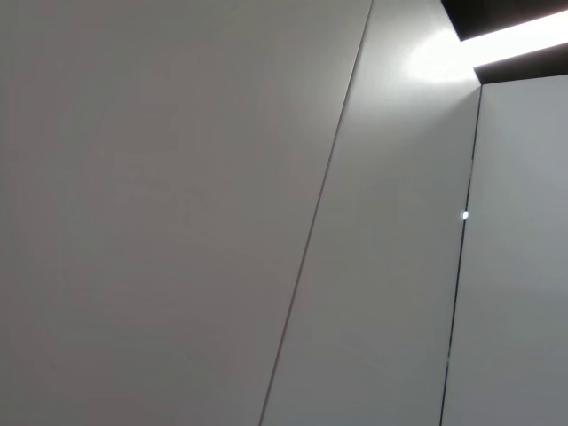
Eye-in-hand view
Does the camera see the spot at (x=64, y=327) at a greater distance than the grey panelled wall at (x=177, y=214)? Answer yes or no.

no

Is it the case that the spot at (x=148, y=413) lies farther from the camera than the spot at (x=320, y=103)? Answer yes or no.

no

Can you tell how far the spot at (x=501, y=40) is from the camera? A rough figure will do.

1877 mm

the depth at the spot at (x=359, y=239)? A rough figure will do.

622 mm

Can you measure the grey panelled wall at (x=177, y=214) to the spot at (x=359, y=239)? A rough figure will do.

274 mm

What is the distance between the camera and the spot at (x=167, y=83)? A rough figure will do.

411 mm

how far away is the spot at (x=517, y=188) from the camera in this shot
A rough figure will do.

874 mm

